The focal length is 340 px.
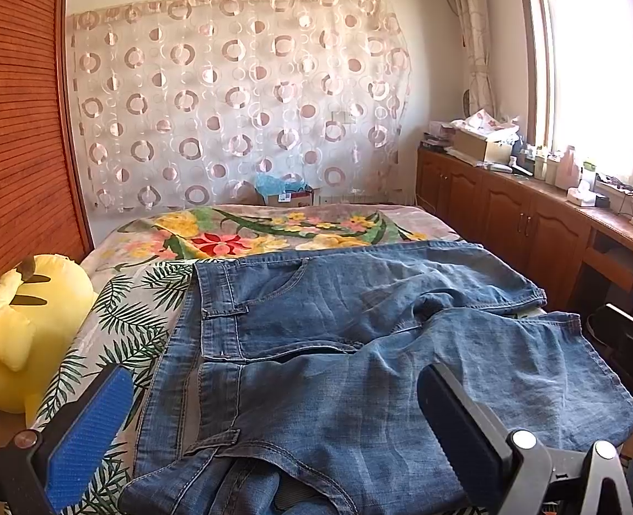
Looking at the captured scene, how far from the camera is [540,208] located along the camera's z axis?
1.302 meters

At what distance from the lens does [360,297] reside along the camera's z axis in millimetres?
437

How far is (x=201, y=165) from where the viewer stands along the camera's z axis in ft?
6.567

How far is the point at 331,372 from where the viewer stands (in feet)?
0.845

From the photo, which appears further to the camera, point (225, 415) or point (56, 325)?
point (56, 325)

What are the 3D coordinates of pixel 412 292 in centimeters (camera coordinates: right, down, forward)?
(12.2, 4.3, 41.9)

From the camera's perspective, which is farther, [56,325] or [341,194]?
[341,194]

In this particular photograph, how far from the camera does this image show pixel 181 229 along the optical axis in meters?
1.263

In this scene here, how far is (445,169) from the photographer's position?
1.984m

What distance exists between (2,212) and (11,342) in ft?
1.584

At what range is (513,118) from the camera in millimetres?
1755

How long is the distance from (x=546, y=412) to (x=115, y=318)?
50.9cm

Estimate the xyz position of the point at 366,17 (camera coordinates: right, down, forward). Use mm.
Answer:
(377, -1547, 1813)

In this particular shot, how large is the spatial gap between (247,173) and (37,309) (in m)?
1.729

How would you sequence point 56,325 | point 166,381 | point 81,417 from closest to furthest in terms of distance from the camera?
point 81,417 < point 166,381 < point 56,325

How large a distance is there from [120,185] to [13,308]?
1714 mm

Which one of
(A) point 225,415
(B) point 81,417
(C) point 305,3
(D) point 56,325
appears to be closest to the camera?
(B) point 81,417

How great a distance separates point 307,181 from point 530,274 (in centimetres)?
144.4

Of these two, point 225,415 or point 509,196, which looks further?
point 509,196

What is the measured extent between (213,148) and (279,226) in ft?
3.069

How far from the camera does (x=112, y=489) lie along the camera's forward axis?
0.186 metres

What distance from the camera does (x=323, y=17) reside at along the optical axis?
1770 mm

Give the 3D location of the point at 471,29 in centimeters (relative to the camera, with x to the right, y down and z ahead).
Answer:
(105.2, -146.9, 169.3)
